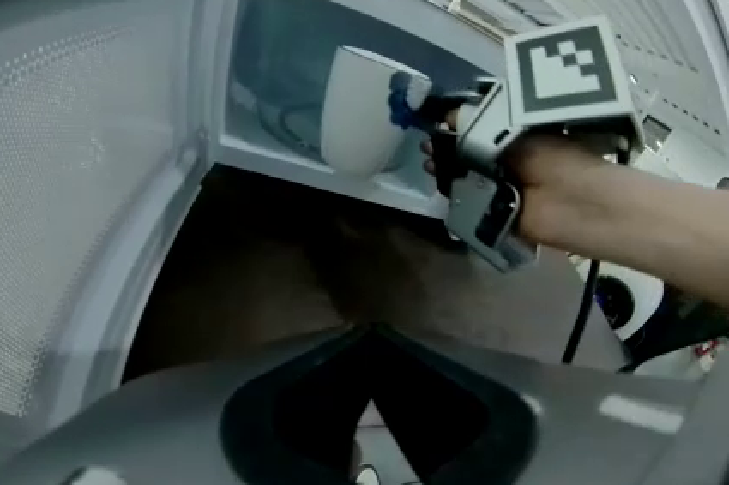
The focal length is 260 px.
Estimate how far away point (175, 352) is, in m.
0.142
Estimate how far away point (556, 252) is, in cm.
47.8
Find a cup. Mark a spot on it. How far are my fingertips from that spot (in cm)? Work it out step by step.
Where the fingertips would meet: at (389, 327), depth ≈ 11.0 cm
Cup: at (361, 136), depth ≈ 20.9 cm
Forward = object depth - fingertip depth = 20.9 - 11.0 = 9.9 cm
Right of the fingertips ≈ -1.7 cm
Down from the fingertips ≈ -11.3 cm
Distance = √(forward² + right² + down²) = √(9.9² + (-1.7)² + (-11.3)²) = 15.1 cm
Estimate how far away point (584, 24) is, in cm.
11.1
